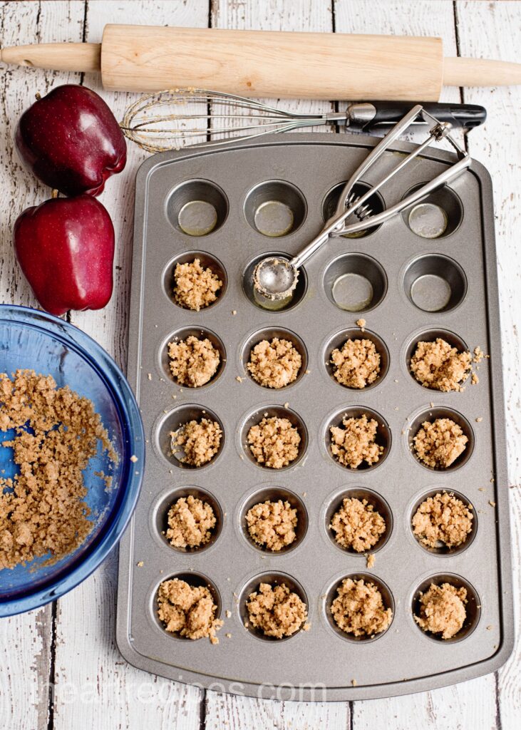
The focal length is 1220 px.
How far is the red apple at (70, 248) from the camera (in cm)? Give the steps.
Edge pixels: (61, 197), (61, 316)
Actual size: about 8.5 cm
Size in pixels = 316 - 197 = 119 px
Distance from the camera = focal length * actual size / size in pixels = 1220 * 8.5 / 119 = 87.1 cm
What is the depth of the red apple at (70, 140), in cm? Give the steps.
Edge pixels: (70, 84), (70, 196)
Actual size: about 8.0 cm
Size in pixels = 196 - 84 = 112 px
Distance from the camera = focal length * actual size / size in pixels = 1220 * 8.0 / 112 = 87.1 cm
